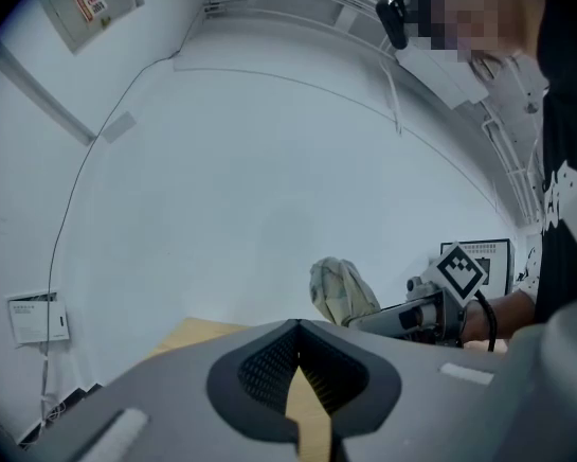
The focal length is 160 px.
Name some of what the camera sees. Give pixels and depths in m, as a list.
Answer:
- table [186,336]: 0.424 m
- umbrella [342,291]: 0.203 m

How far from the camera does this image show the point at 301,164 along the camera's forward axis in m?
0.734

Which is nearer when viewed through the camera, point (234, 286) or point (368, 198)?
point (234, 286)

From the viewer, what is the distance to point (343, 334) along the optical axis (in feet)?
0.244

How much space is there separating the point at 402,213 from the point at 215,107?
1202mm

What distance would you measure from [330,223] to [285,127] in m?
0.542

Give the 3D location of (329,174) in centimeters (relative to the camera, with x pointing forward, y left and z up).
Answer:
(75.3, -20.1, 28.2)

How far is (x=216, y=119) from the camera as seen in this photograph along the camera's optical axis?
69.6cm

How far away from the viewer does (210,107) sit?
27.49 inches

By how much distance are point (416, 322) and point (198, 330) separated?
0.642 metres

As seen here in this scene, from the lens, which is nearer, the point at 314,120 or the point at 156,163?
the point at 156,163

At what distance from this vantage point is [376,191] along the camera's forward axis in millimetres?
794

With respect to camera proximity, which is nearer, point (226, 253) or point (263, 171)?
point (226, 253)

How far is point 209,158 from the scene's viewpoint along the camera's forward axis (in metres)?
0.665

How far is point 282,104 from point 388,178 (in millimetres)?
740

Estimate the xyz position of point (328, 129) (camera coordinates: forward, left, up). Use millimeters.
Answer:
(798, -217, 567)

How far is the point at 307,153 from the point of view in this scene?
2.460 feet

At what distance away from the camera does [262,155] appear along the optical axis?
70.8cm
